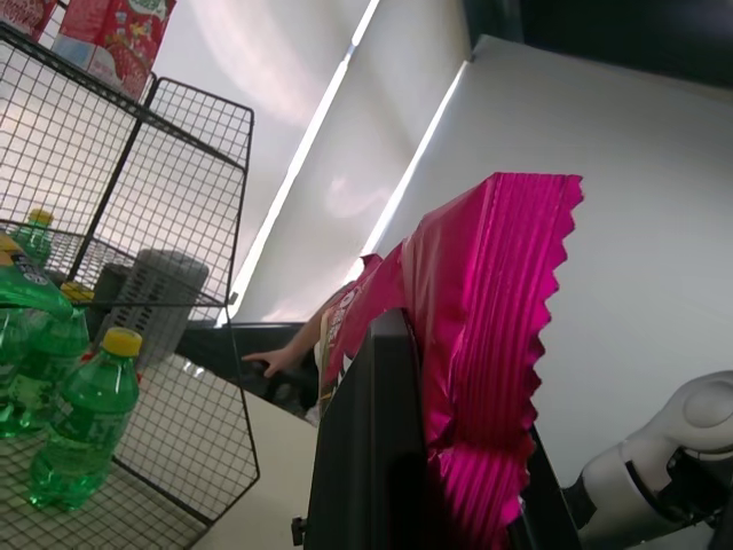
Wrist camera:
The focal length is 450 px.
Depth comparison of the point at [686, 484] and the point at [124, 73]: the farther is the point at [124, 73].
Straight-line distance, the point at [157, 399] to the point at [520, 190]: 25.6 inches.
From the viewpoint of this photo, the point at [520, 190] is 2.7 inches away.
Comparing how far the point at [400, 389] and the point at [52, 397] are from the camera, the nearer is the point at [400, 389].
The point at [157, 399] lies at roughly 24.1 inches from the camera.
